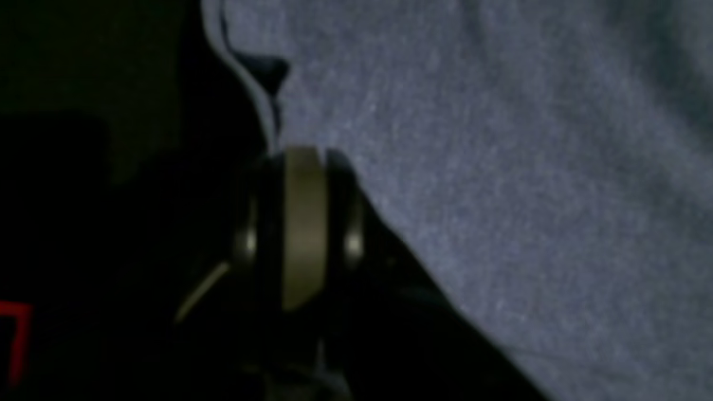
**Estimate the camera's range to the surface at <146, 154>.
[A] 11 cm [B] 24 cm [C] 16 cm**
C

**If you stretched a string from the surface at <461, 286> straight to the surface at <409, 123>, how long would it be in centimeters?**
6 cm

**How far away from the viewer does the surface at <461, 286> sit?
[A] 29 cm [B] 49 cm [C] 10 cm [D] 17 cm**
D

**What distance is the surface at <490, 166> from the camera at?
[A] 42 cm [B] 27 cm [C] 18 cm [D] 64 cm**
C

